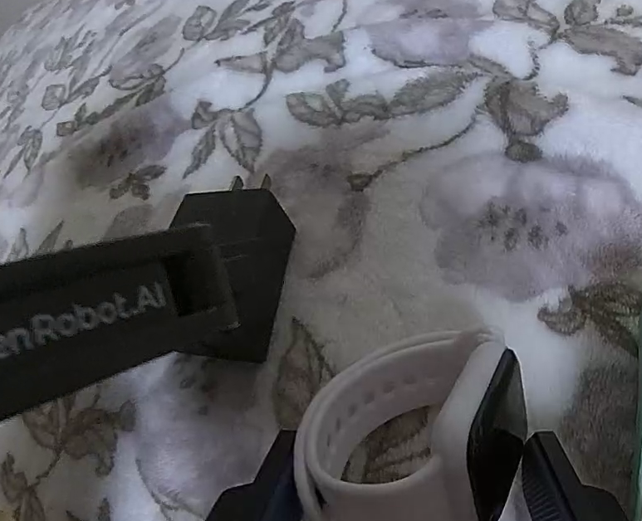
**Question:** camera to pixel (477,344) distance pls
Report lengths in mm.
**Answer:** The estimated depth of pixel (477,344) from the camera is 128 millimetres.

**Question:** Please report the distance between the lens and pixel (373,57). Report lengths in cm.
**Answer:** The distance from the camera to pixel (373,57) is 21.5 centimetres.

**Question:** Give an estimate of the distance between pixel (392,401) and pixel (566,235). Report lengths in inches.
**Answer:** A string stretched from pixel (392,401) to pixel (566,235) would measure 2.9 inches.

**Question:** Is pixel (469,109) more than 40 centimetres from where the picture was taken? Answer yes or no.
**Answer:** No

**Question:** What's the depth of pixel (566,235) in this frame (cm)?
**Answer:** The z-distance from the camera to pixel (566,235) is 14.4 centimetres.

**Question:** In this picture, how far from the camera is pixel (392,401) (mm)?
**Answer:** Pixel (392,401) appears at a camera distance of 135 millimetres.

